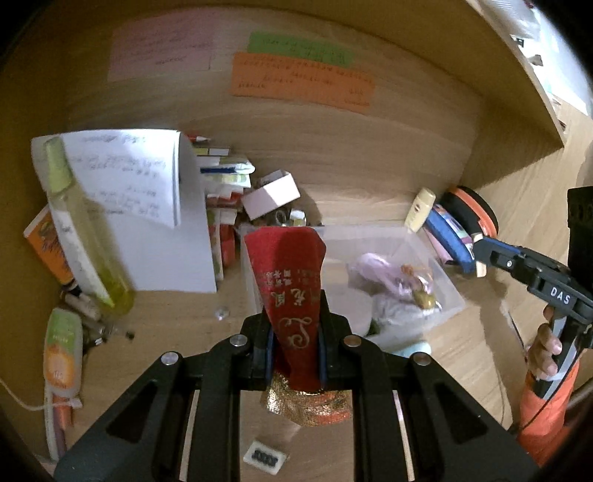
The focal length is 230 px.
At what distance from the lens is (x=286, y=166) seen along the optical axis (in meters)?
0.34

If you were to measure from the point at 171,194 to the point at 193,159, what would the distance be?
3.5 centimetres

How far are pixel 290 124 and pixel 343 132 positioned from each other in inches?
3.41

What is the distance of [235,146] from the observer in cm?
29.6

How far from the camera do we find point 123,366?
0.17 m

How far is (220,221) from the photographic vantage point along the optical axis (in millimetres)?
248

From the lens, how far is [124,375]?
162 millimetres

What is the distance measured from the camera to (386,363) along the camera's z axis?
63 mm

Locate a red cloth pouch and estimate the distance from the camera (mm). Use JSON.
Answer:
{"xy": [287, 274], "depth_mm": 91}

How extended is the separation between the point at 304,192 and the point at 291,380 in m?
0.33

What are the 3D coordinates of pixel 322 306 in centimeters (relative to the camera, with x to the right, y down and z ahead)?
(1.2, 2.9, 9.8)

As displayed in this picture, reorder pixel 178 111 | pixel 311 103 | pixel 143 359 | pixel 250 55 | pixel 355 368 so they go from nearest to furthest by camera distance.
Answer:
pixel 355 368 → pixel 143 359 → pixel 250 55 → pixel 178 111 → pixel 311 103

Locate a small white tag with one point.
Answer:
(265,460)

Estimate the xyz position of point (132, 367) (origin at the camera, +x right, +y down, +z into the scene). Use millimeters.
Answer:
(-181, 141, 173)

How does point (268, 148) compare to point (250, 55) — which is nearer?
point (250, 55)

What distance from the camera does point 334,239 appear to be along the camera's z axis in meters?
0.31

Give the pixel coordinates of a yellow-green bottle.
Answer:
[85,237]

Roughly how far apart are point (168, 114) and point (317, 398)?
33.1 centimetres

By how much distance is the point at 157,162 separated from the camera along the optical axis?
117 mm

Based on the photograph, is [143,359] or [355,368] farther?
[143,359]
